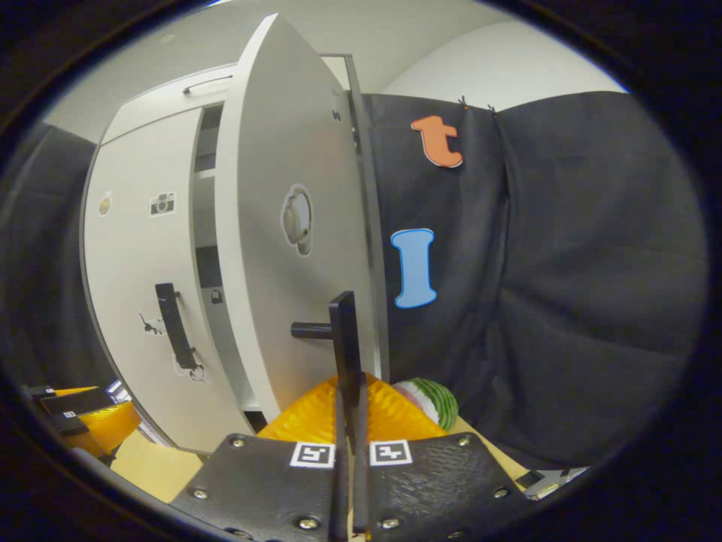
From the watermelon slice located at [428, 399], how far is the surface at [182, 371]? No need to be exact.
60 cm

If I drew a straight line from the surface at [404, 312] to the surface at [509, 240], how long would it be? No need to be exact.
52 cm

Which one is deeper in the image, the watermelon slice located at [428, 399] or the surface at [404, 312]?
the surface at [404, 312]

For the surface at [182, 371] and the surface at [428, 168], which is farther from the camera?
the surface at [428, 168]

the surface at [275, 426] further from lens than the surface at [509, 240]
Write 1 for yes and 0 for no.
0

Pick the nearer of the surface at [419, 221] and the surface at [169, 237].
the surface at [169, 237]

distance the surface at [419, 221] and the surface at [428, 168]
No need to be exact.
24 cm

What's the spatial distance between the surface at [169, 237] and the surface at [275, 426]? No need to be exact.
32 cm

